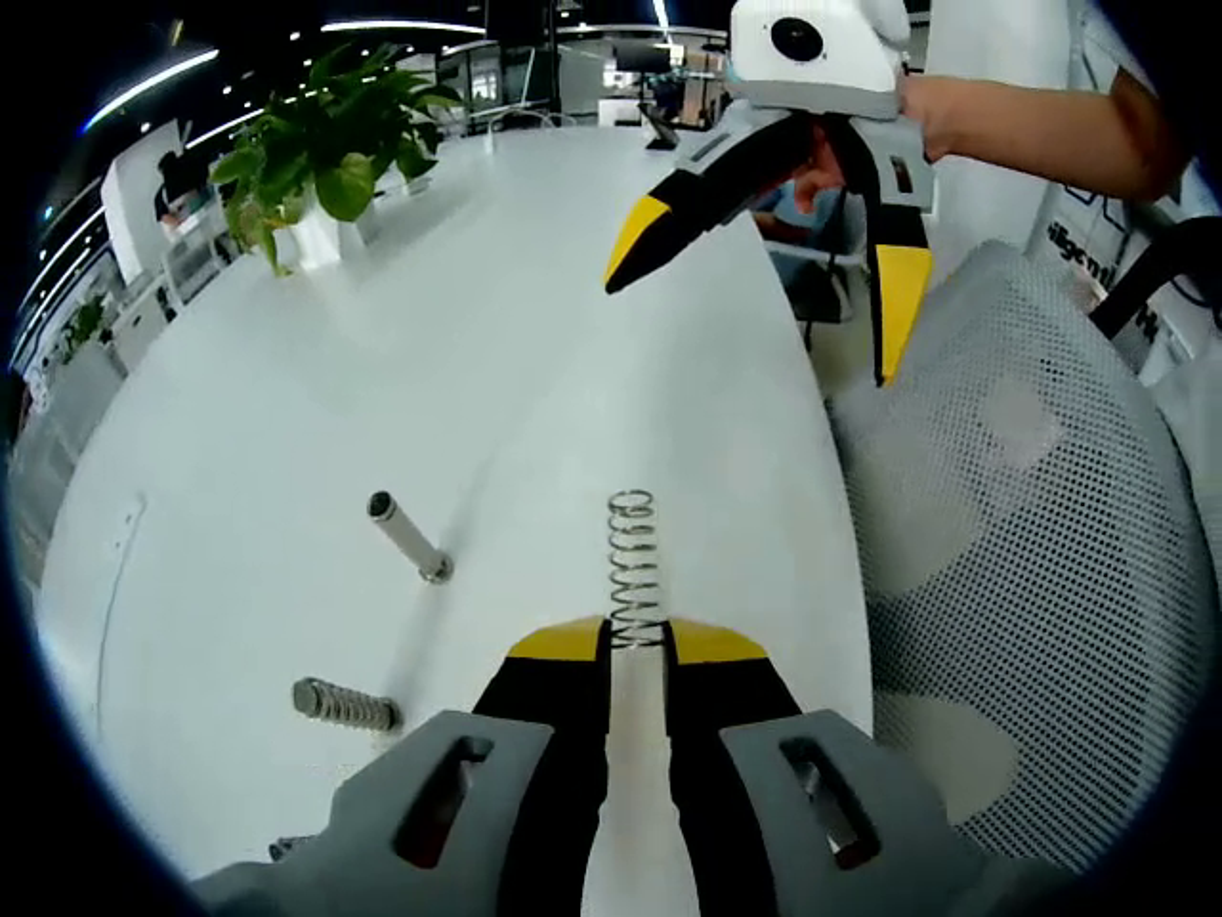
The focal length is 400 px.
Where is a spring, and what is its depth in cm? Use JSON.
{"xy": [638, 616], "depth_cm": 16.1}
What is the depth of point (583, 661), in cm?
8.4
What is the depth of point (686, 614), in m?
0.163
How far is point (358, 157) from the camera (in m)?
0.294
